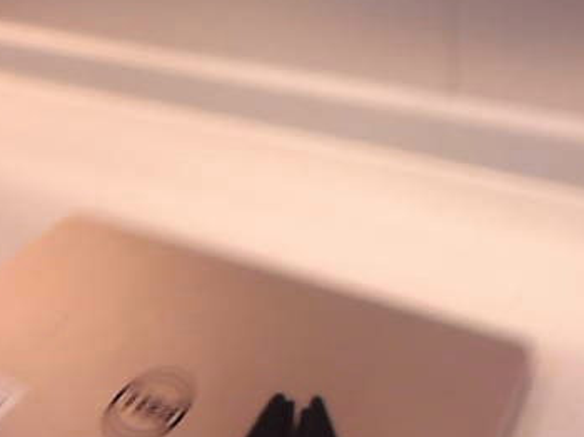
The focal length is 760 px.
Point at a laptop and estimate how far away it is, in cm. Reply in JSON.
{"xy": [149, 349], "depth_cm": 40.5}
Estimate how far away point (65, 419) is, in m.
0.37
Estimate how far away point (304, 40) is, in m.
0.59
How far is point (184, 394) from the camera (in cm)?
37.8
